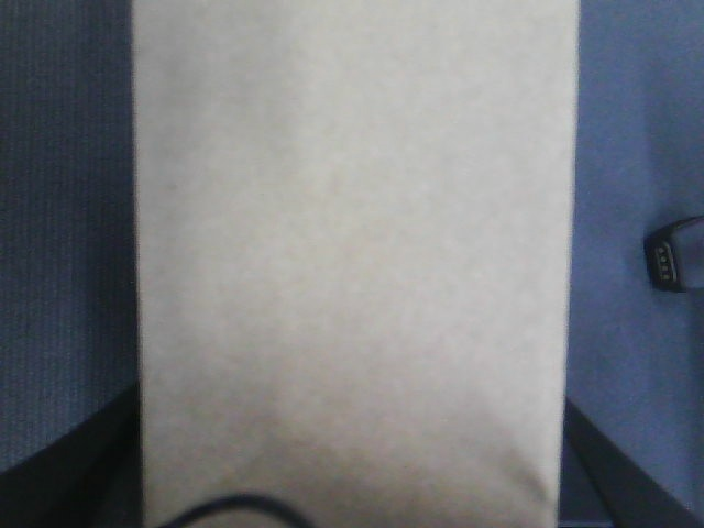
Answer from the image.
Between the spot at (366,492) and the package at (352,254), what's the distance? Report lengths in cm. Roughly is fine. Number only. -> 3
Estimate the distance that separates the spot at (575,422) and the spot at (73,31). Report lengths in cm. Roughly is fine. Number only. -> 16
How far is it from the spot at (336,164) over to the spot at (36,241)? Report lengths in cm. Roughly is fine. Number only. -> 11
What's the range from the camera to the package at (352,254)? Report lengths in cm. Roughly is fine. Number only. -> 7
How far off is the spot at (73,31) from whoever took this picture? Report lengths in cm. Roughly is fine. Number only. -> 15
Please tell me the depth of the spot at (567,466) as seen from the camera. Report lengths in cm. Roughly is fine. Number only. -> 8
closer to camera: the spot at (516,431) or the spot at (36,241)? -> spot at (516,431)
